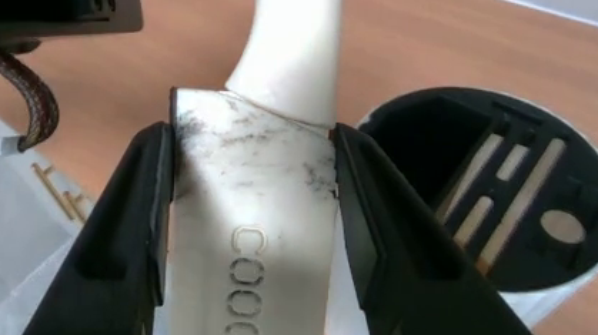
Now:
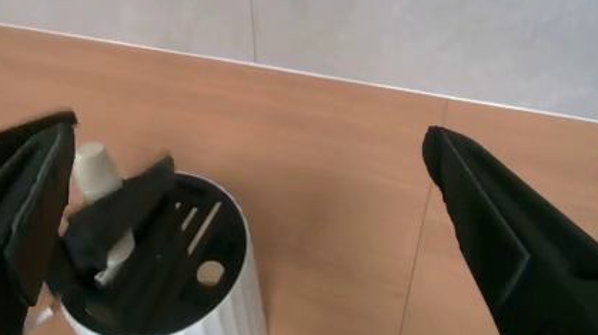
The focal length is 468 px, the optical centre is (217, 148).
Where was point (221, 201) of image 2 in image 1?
[565, 139]
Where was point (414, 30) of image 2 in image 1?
out of view
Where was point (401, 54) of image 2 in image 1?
out of view
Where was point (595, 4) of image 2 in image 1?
out of view
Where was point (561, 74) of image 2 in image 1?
out of view
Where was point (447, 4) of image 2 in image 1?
out of view
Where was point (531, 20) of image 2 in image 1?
out of view
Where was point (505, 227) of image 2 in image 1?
on the gripper
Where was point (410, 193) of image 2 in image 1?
out of view
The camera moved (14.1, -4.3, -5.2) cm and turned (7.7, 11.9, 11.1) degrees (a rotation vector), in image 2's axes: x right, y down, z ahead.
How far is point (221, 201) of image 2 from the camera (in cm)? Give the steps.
In image 1: (565, 139)
Lens distortion: small
With the camera's turn undone = (565, 139) rotated by (-7.7, -11.9, -11.1) degrees = (431, 149)
Shift in x = 431 - 221 = 210 px
Pixels from centre = 431 - 217 = 214 px
Depth = (focal length * move right - pixels from centre * move ahead) / shift = (468 * 14.1 - 214 * (-5.2)) / 210 = (6598.8 - (-1112.8)) / 210 = 7711.6 / 210 = 36.7 cm
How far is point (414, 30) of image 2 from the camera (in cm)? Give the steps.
In image 1: out of view, so can't triangulate
Depth ≈ 67.3 cm
